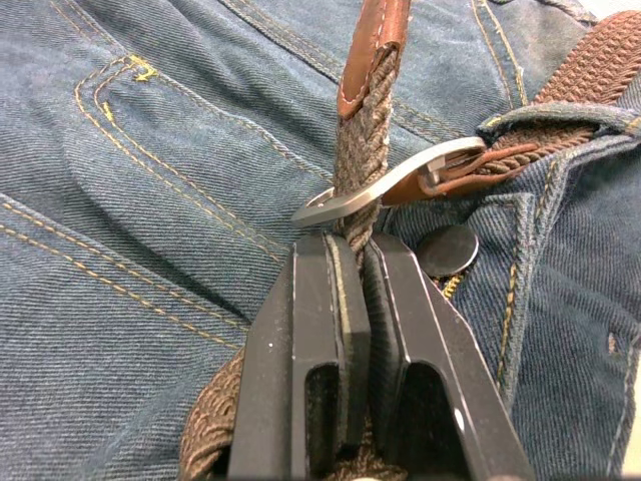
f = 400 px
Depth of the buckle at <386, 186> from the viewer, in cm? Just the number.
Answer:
7.9
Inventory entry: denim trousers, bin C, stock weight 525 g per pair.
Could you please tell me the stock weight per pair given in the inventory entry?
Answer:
525 g per pair
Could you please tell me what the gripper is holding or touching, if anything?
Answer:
The gripper is holding a brown braided belt.
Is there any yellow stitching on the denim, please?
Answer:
Yes, there is.
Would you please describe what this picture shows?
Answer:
A dark gripper holds a brown braided belt with a silver buckle, which is threaded through a loop on a pair of blue jeans.
